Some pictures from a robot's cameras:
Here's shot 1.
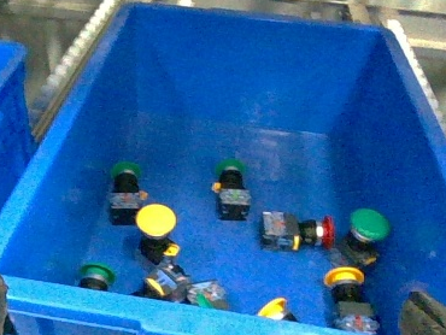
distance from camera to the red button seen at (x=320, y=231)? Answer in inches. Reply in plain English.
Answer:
It's about 22.3 inches away.
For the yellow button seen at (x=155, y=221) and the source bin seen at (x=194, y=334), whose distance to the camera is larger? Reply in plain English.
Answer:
It's the yellow button.
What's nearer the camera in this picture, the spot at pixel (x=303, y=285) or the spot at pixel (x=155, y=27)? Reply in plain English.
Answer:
The spot at pixel (x=303, y=285), it seems.
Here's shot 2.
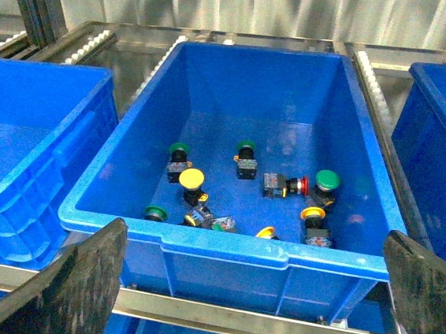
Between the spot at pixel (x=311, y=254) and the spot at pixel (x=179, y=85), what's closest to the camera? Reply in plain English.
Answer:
Going with the spot at pixel (x=311, y=254).
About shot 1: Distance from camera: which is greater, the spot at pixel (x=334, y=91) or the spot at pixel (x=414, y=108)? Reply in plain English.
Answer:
Looks like the spot at pixel (x=334, y=91).
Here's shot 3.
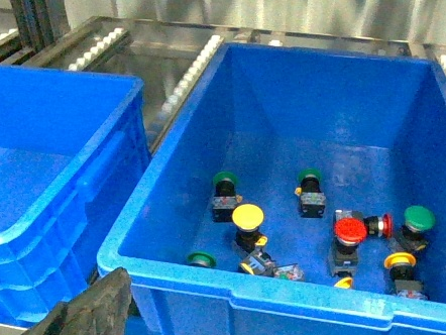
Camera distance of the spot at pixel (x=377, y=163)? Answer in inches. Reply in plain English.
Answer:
It's roughly 27.0 inches from the lens.
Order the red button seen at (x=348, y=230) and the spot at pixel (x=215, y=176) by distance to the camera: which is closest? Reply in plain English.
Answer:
The red button seen at (x=348, y=230) is in front.
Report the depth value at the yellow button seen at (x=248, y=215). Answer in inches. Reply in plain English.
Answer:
The depth is 20.9 inches.
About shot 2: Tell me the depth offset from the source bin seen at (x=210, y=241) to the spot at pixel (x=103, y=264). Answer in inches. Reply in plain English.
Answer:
My estimate is -8.5 inches.
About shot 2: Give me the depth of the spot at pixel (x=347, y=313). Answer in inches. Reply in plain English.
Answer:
I'd estimate 14.5 inches.
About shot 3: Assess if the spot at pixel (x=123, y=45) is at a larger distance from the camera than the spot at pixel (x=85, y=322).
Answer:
Yep
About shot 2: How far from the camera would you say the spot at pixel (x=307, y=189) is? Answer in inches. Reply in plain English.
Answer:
Depth: 22.2 inches.
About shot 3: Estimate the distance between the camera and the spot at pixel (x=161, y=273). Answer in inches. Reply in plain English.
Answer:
Close to 12.8 inches.
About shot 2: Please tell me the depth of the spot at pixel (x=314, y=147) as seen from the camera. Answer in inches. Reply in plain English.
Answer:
Roughly 26.3 inches from the viewpoint.
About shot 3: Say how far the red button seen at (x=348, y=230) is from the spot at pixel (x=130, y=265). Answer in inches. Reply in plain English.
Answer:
~11.5 inches
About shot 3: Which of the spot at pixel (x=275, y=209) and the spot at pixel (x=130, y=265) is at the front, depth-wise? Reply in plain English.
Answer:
The spot at pixel (x=130, y=265), I think.
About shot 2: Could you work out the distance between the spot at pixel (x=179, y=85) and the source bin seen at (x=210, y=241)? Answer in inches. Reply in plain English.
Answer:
Best guess: 16.9 inches.
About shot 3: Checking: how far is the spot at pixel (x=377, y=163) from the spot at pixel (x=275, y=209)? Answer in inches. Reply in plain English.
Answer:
They're about 8.7 inches apart.
